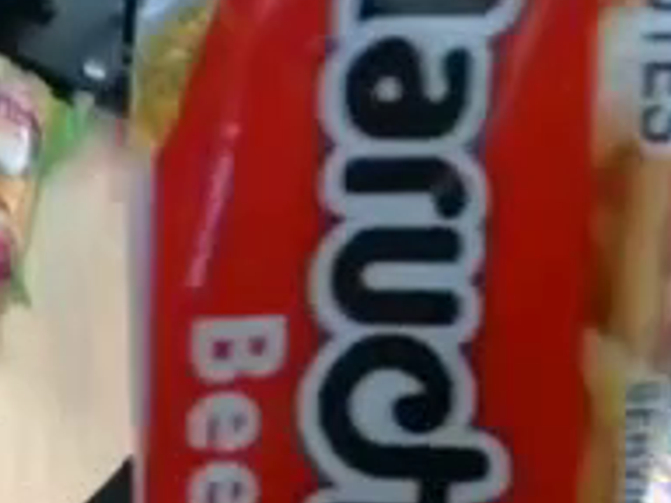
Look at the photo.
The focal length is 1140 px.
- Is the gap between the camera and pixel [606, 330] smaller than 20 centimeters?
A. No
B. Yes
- B
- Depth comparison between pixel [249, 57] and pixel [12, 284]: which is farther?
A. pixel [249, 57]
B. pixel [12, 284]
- B
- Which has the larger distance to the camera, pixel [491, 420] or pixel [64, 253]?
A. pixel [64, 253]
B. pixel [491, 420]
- A
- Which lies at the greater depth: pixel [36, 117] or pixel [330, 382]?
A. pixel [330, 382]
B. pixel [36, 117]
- B
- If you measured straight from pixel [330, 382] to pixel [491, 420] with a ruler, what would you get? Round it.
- 1 centimeter
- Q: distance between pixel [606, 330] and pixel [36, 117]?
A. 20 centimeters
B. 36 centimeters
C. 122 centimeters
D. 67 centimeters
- B
